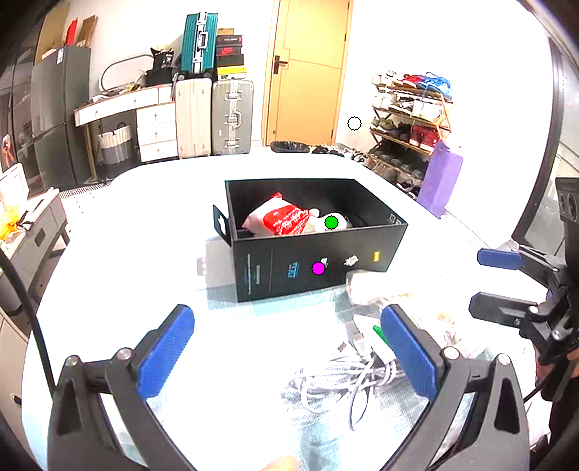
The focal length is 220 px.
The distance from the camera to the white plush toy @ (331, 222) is 29.3cm.
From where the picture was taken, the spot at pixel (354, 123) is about 221.3cm away.
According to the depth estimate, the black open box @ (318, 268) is 20.4cm from the camera.
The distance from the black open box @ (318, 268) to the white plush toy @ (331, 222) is 10.6cm.
